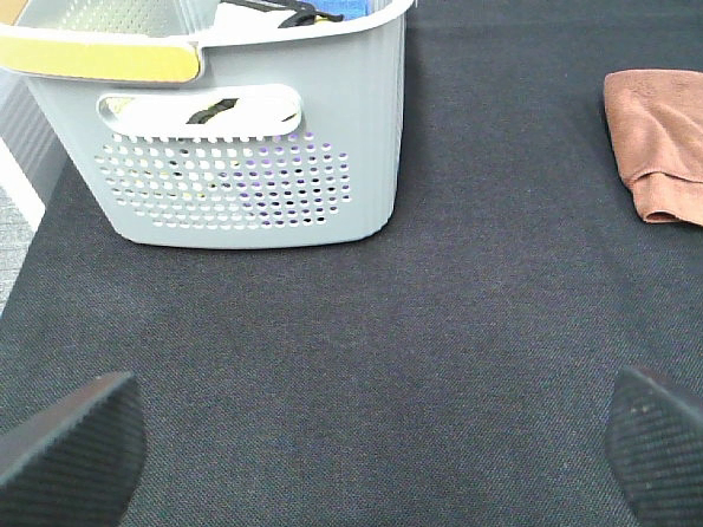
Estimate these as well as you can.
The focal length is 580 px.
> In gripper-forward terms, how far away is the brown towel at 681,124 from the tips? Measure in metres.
0.361 m.
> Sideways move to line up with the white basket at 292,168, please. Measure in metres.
Left: 0.048 m.
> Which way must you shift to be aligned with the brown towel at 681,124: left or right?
Right.
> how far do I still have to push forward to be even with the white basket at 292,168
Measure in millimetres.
257 mm.
